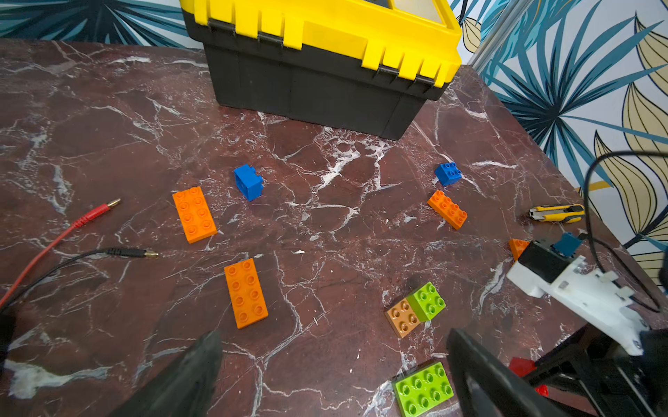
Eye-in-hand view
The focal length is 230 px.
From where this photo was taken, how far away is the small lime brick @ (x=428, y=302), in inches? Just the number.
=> 11
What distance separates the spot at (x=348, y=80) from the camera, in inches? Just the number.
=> 13
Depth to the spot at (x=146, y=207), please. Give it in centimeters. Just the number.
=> 28
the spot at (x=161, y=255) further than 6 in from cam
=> yes
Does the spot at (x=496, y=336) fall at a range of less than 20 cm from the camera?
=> no
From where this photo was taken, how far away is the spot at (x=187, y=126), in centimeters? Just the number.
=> 35
